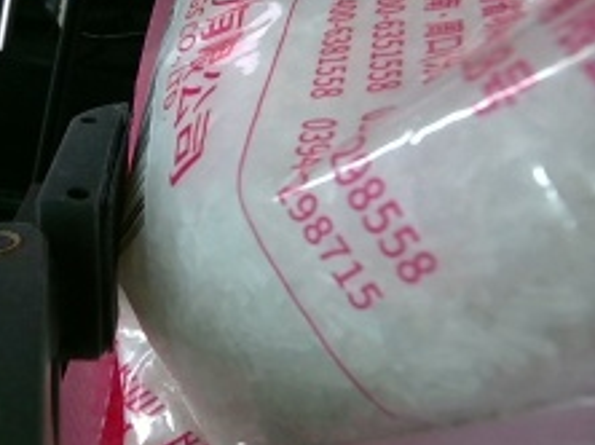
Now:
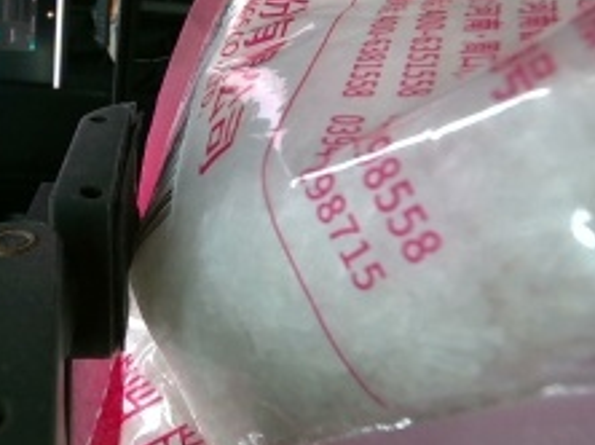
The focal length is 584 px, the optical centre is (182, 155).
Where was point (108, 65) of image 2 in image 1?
[55, 34]
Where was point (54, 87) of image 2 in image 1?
out of view
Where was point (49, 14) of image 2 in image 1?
out of view
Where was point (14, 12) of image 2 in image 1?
out of view
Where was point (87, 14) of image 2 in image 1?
out of view
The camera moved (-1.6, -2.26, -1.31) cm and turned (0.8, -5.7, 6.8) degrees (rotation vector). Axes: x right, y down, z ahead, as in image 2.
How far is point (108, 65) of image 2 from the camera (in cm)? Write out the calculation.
Same point in image 1: (55, 34)
Lens distortion: small
With the camera's turn undone = (55, 34) rotated by (-0.8, 5.7, -6.8) degrees = (102, 57)
Parallax in y = 57 - 65 = -8 px, too small to triangulate
Depth by eye ~ 191.3 cm
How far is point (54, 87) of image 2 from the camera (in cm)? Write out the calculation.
Same point in image 1: out of view, so can't triangulate
Depth by eye ~ 188.1 cm
